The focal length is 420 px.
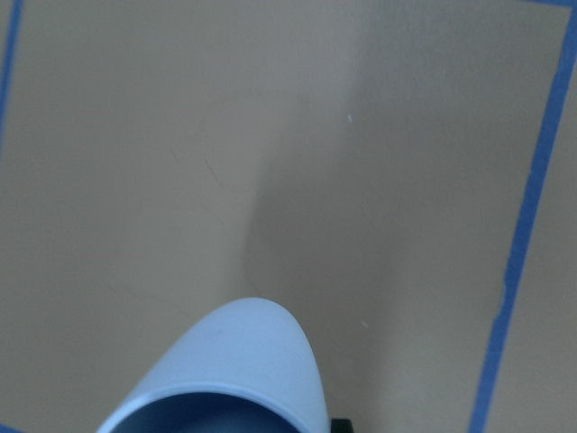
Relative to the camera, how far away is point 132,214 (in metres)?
0.32

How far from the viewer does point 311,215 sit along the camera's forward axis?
0.29 meters

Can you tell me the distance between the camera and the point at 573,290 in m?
0.27

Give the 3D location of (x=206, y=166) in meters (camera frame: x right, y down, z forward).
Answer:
(-0.061, -0.036, 0.306)

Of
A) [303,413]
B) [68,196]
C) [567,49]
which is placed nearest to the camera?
[303,413]

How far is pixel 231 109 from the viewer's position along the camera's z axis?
0.990ft

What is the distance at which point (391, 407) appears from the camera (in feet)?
0.95

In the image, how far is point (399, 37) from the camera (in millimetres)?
280

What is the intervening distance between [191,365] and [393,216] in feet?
0.63

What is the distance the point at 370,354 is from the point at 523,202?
144 mm

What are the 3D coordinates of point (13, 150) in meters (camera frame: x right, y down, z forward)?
(-0.221, -0.052, 0.334)

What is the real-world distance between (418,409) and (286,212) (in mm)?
164

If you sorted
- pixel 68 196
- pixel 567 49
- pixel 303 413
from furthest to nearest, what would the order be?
pixel 68 196 > pixel 567 49 > pixel 303 413

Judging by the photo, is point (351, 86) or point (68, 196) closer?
point (351, 86)

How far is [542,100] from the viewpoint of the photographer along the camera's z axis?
267mm

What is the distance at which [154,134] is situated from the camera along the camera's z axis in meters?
0.31

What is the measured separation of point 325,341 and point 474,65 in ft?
0.70

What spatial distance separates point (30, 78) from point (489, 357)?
1.310 ft

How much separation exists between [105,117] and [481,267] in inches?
11.54

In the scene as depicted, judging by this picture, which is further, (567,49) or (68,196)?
(68,196)

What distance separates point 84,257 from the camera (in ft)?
1.07

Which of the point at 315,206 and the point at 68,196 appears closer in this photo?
the point at 315,206

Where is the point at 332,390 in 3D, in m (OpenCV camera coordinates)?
(0.031, 0.124, 0.295)
